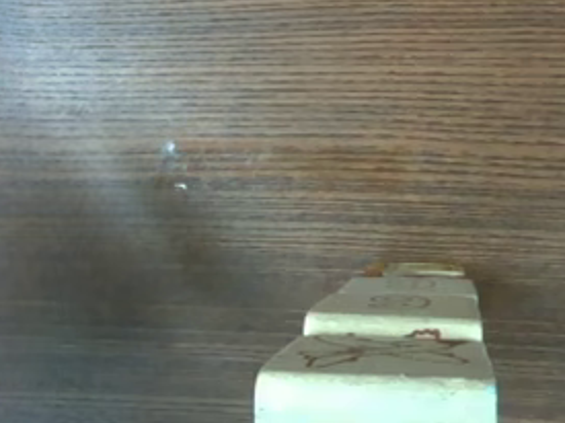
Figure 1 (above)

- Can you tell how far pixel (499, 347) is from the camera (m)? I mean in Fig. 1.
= 0.220
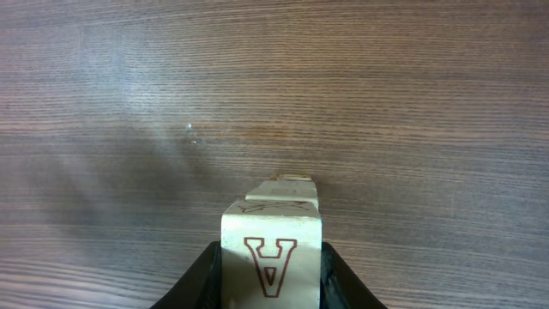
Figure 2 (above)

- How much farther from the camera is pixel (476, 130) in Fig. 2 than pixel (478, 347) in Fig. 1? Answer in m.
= 0.118
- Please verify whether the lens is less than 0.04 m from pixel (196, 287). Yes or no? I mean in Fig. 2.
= no
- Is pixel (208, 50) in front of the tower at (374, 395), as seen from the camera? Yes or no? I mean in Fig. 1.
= no
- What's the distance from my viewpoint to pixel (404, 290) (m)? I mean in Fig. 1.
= 0.151
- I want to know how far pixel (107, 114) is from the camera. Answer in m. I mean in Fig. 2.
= 0.251
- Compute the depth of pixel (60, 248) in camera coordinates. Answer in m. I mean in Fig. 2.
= 0.257
